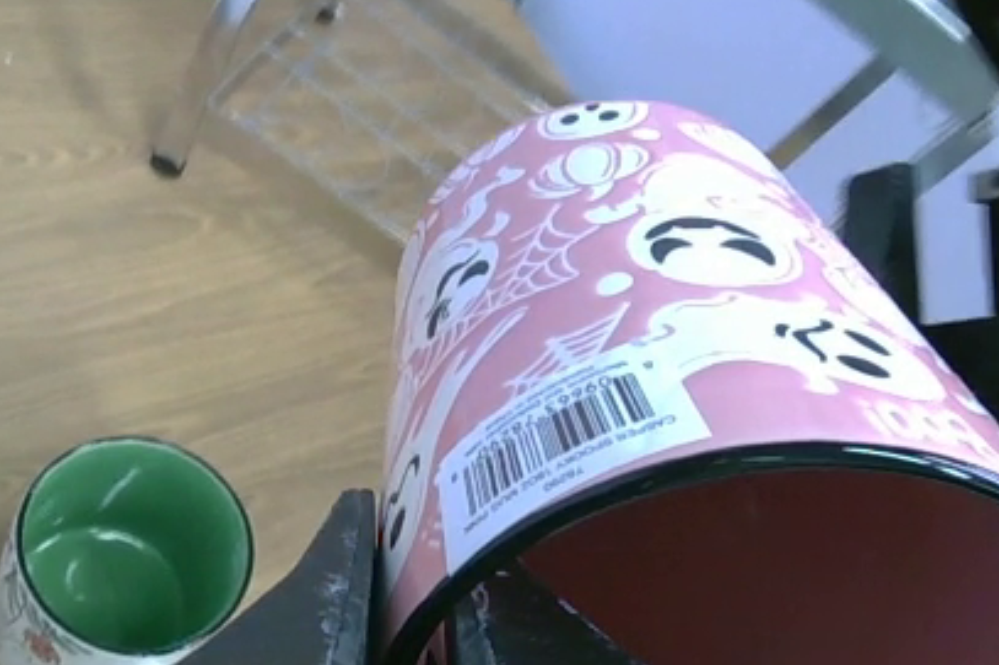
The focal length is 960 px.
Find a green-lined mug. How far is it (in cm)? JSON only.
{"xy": [126, 565], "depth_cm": 49.9}
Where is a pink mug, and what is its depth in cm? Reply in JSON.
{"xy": [666, 406], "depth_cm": 9.7}
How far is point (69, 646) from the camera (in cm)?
38.2
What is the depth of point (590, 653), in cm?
8.4
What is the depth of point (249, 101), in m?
0.73
